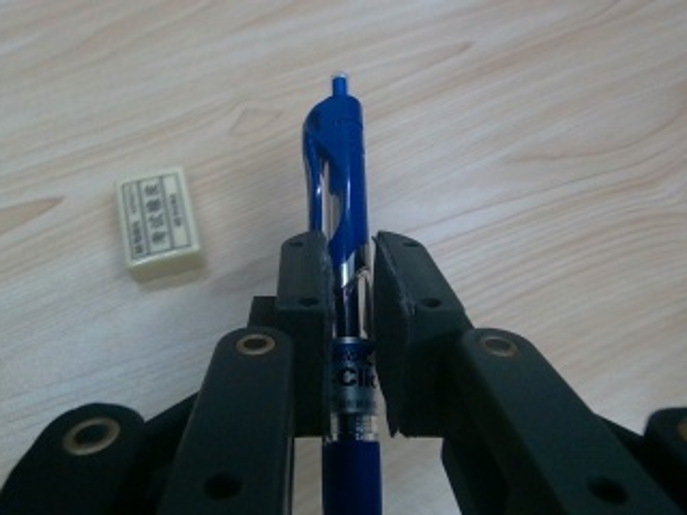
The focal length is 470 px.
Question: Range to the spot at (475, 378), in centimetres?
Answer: 7 cm.

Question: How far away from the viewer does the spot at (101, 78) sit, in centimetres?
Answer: 18 cm.

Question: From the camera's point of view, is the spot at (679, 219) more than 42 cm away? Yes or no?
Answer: No.

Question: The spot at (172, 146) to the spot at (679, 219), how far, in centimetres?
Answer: 19 cm.

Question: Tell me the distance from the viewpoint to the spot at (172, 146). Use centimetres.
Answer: 17 cm.

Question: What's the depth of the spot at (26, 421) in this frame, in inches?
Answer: 5 in.

